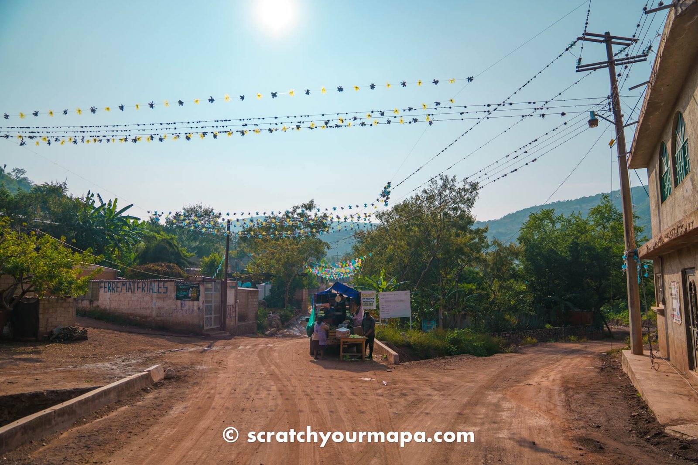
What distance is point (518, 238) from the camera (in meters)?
36.1

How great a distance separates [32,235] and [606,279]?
32.2 metres

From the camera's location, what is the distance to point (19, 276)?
15250 mm

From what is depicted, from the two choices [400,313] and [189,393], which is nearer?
[189,393]

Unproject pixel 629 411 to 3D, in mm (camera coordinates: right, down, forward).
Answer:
(5137, 3278, 8617)

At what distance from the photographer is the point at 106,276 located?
3119 centimetres

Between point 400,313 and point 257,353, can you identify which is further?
point 400,313

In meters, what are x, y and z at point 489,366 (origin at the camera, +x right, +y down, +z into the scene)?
(4.45, 4.26, 14.91)

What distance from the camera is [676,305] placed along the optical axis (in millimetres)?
11625

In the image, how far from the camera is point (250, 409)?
27.7 feet

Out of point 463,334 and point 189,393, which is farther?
point 463,334

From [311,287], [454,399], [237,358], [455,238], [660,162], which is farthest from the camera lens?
[311,287]

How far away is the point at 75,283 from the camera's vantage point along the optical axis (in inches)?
638

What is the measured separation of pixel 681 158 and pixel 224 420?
10.8 m

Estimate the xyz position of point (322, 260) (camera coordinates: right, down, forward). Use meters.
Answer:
(-2.52, 2.71, 44.97)

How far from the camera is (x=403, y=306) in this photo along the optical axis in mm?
20906

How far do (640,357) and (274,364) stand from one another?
10.6 m

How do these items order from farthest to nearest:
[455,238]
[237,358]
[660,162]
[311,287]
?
[311,287]
[455,238]
[237,358]
[660,162]

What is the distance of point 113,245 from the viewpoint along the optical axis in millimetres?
41438

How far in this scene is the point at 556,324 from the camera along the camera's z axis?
32.4 metres

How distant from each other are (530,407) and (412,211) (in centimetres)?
2298

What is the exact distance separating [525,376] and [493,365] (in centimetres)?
251

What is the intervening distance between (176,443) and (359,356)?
917 cm
